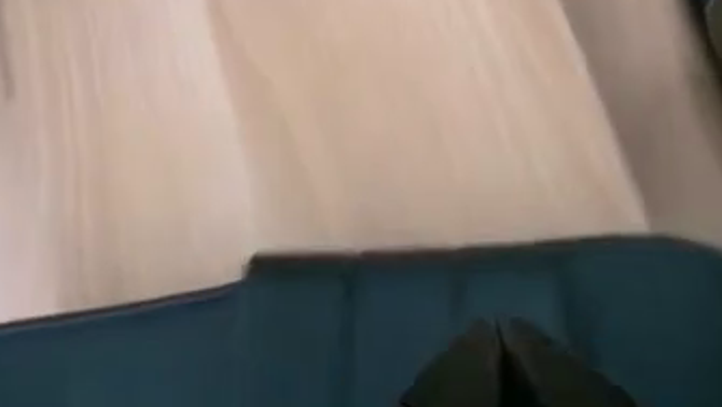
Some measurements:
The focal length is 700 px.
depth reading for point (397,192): 8 in
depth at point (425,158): 8 in
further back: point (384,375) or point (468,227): point (468,227)
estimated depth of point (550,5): 8 in
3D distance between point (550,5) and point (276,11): 4 in
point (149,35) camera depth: 10 in
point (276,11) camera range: 9 in
